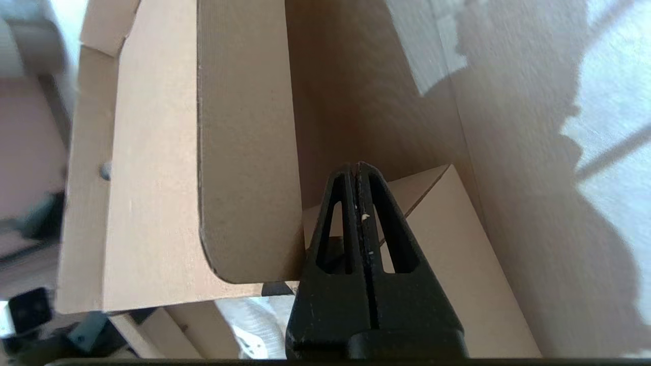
The spot at pixel <311, 109> is more remote from the camera than the spot at pixel <478, 197> by 0.07 m.
The spot at pixel <380, 159> appears at a camera distance of 0.25 m.
The vector from the spot at pixel <478, 197> to the spot at pixel <380, 159> has a length of 0.08 m.
